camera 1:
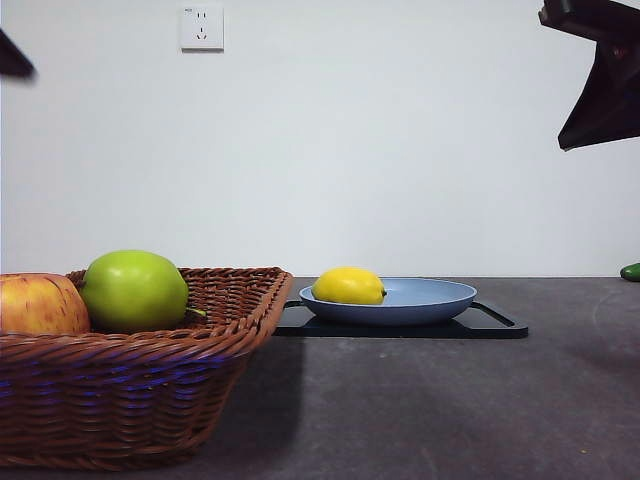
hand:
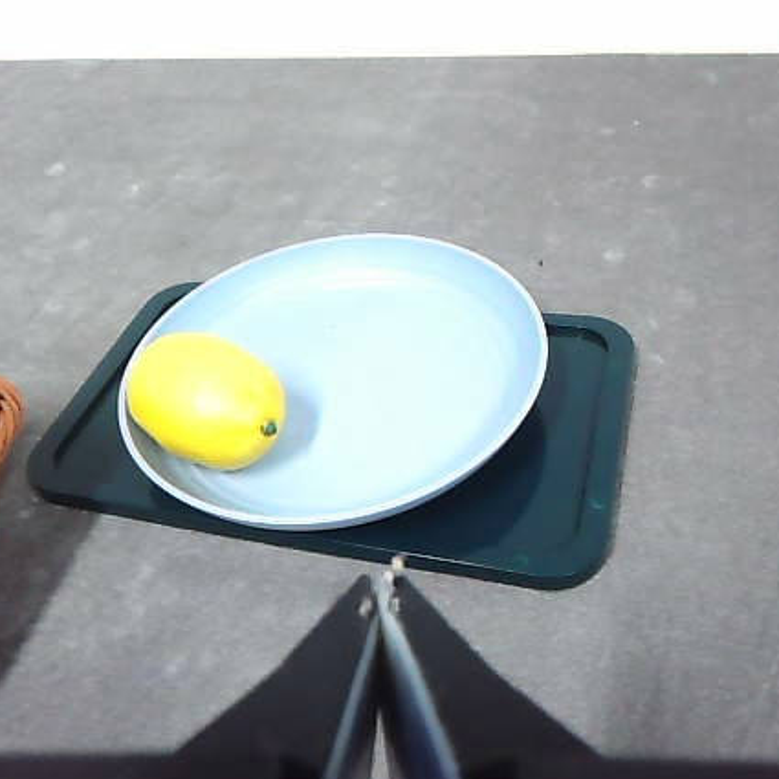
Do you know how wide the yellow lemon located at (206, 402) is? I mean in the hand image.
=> 2.8 inches
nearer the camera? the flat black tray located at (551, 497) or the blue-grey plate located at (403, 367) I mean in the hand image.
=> The flat black tray
